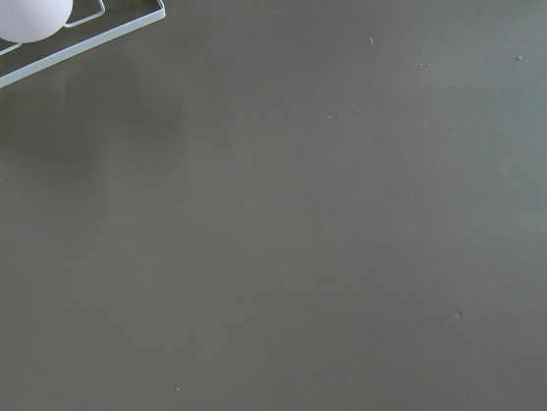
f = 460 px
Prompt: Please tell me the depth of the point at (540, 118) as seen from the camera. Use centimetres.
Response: 51.3 centimetres

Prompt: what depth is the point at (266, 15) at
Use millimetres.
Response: 493 millimetres

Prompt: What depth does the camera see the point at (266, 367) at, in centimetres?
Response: 41.8 centimetres

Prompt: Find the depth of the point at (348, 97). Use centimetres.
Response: 48.6 centimetres

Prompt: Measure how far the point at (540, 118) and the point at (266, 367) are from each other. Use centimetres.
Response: 40.0 centimetres

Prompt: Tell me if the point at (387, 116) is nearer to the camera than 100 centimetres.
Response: yes

